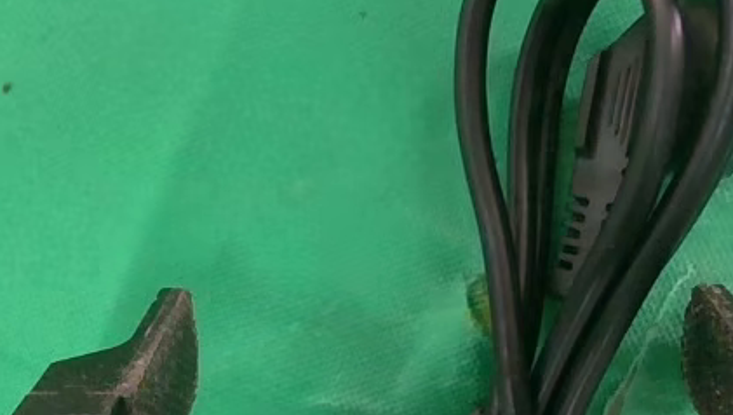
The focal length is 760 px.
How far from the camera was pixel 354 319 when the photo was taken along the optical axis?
6.52 inches

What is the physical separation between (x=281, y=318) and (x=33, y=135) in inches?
2.97

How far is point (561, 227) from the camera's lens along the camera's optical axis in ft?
0.495

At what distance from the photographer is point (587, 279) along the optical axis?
13.2 centimetres

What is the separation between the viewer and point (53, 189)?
7.26 inches

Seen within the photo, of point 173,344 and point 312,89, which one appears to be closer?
point 173,344

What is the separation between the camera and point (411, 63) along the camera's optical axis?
166 mm

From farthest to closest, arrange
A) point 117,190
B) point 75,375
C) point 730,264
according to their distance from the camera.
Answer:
point 117,190 → point 730,264 → point 75,375

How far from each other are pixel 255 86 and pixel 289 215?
3.0cm

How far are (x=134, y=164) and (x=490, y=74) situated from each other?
3.30 inches

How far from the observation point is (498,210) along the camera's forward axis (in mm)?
142

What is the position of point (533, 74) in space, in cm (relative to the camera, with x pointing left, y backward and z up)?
(-3.2, -14.5, 2.5)

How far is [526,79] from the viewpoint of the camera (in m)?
0.146

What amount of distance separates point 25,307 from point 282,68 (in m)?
0.085

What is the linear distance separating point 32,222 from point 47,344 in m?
0.030

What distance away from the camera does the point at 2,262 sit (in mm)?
187

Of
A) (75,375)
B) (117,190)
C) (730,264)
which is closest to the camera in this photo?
(75,375)

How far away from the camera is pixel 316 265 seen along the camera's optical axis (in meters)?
0.168

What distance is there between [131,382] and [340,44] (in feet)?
0.284

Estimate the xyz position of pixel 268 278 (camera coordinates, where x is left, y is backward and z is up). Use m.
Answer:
(0.022, -0.171, -0.016)

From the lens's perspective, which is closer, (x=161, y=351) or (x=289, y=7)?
(x=161, y=351)

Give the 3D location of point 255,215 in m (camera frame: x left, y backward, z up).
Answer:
(0.025, -0.172, -0.002)

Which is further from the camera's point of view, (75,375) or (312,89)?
(312,89)
